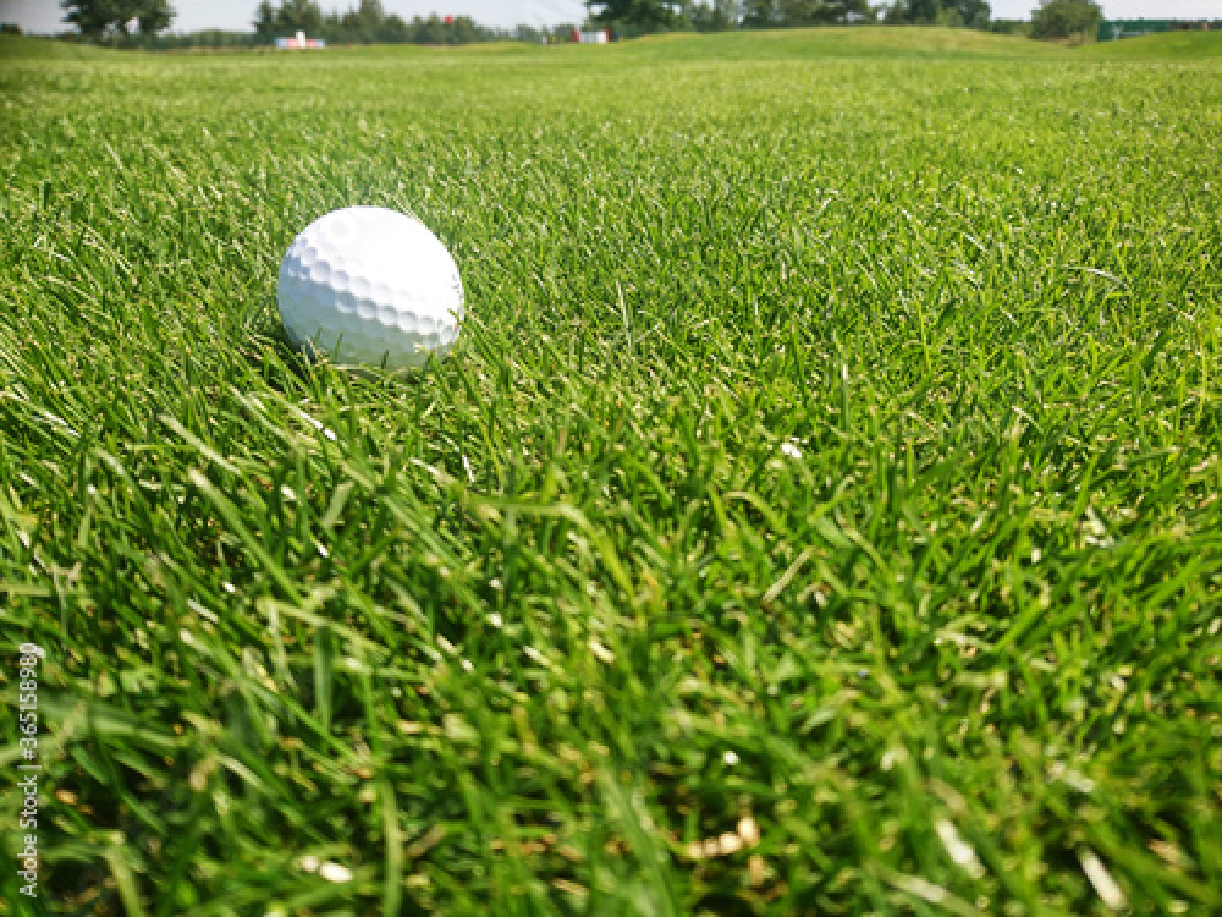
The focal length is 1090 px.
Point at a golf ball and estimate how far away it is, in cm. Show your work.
Pixel: (370, 289)
Opposite edges: (282, 267), (460, 311)
Size in the image = sqrt((460 - 282)^2 + (311 - 267)^2) = 183 px
True size ≈ 4.3 cm
Distance = focal length * true size / size in the image = 1090 * 4.3 / 183 = 25.6 cm
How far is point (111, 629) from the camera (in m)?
0.169
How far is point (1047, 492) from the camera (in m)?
0.196
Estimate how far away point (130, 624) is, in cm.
17.1
